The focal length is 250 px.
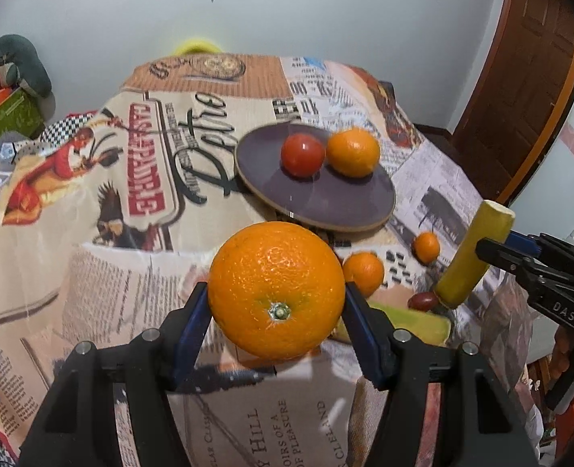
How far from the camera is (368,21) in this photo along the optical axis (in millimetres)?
973

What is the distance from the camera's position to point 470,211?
12.64 inches

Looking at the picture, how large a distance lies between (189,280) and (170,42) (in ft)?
4.197

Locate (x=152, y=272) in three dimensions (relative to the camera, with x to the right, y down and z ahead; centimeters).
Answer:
(-11.4, 3.4, 18.6)

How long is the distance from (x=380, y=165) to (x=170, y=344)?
320mm

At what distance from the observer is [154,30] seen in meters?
0.763

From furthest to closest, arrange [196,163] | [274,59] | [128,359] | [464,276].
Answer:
1. [274,59]
2. [196,163]
3. [464,276]
4. [128,359]

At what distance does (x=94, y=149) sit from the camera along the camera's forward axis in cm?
24.0

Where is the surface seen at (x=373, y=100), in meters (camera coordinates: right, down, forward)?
(0.184, -0.274, 0.442)

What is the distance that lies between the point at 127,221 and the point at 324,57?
141.5 cm

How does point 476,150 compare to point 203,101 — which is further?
point 476,150

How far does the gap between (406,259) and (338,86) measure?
0.411 metres

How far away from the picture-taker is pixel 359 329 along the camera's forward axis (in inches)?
3.46

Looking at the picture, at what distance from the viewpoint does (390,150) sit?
1.168 feet

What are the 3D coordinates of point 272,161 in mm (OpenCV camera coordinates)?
(-17, -84, 278)

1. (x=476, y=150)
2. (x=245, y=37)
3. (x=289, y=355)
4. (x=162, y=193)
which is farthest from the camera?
(x=476, y=150)

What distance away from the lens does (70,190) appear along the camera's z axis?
19.3cm

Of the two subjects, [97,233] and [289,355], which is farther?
[97,233]

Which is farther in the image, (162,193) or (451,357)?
(162,193)

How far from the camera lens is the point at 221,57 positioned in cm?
46.5

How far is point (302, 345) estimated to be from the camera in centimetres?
9.3

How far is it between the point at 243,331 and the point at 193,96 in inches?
16.68

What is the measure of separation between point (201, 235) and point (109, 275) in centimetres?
9.3
